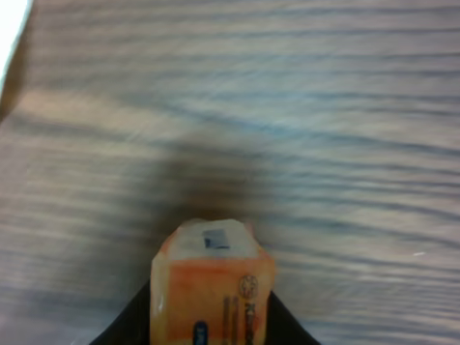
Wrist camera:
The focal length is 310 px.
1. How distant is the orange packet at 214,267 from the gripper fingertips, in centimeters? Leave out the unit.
3.2
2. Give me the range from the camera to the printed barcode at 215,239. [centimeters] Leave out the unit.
8.0
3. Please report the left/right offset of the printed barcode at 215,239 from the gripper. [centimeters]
0.2 to the right
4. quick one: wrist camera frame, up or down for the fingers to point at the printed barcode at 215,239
up
